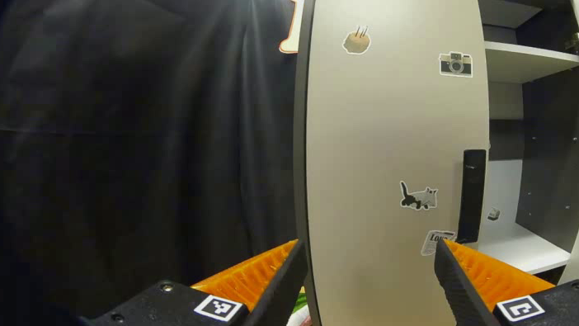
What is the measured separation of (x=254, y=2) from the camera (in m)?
0.927

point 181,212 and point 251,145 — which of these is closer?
point 181,212

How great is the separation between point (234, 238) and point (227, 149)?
1.240ft

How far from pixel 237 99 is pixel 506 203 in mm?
980

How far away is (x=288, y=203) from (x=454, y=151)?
77.4 centimetres

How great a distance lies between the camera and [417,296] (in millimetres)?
338

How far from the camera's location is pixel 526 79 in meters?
0.388

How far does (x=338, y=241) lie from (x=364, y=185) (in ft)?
0.333

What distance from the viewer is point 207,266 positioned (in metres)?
0.802

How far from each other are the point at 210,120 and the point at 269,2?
23.53 inches

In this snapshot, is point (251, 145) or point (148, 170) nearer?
point (148, 170)

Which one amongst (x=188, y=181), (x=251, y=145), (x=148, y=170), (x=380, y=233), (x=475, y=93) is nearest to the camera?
(x=475, y=93)

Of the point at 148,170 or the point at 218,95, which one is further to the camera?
the point at 218,95

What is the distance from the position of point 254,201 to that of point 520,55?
38.93 inches

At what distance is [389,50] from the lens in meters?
0.292

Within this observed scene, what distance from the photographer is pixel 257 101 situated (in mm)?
975

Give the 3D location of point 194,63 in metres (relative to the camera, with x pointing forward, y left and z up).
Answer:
(0.729, 0.315, 0.323)

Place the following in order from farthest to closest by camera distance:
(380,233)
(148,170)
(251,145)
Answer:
(251,145), (148,170), (380,233)

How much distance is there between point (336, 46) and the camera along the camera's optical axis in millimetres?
313

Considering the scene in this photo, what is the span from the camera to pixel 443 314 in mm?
327

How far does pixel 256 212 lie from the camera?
1.040 meters

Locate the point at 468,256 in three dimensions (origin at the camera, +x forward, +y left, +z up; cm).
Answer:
(10.6, -8.5, -5.9)

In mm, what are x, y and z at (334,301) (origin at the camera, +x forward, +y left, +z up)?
(383, -53, -264)
